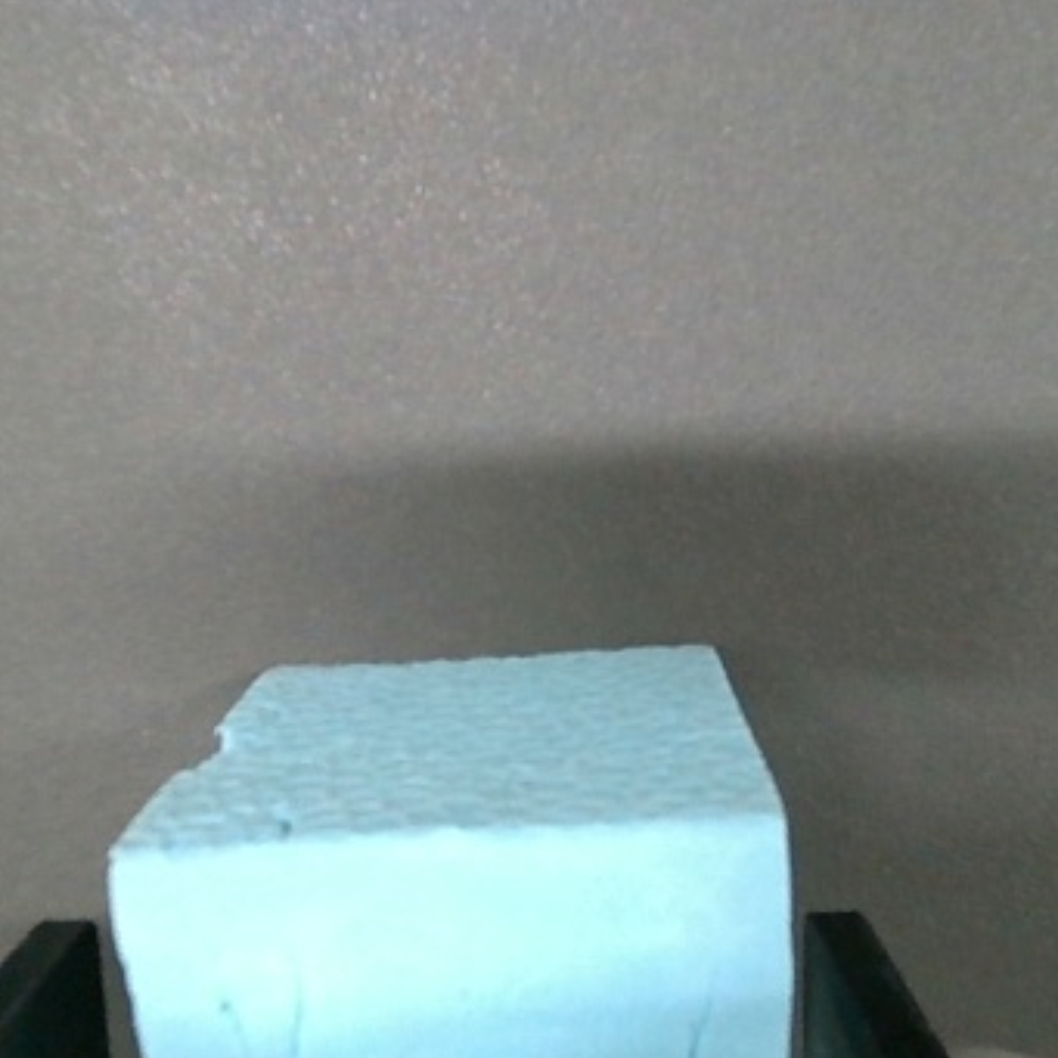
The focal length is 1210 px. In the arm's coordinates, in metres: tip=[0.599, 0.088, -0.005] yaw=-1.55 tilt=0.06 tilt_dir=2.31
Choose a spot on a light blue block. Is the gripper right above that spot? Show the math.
Light blue block: at (457, 923)
Spot straight below the gripper: (458, 995)
Offset right in the picture: about 0.007 m
Offset up in the picture: about 0.036 m
Picture right, in the arm's axes = (cos(yaw), sin(yaw)) = (cos(-1.55), sin(-1.55)) = (0.021, -1.000)
Picture up, in the arm's axes = (-sin(yaw), cos(yaw)) = (1.000, 0.021)
Move = offset right * picture right + offset up * picture up = 0.007 * (0.021, -1.000) + 0.036 * (1.000, 0.021) = (0.036, -0.006) m
Goal = tip + move = (0.599, 0.088) + (0.036, -0.006) = (0.635, 0.082) m
Length of the move = sqrt(0.036^2 + (-0.006)^2) = 0.036 m
Lined up (within 0.02 m)? 0.036 >= 0.02, so no
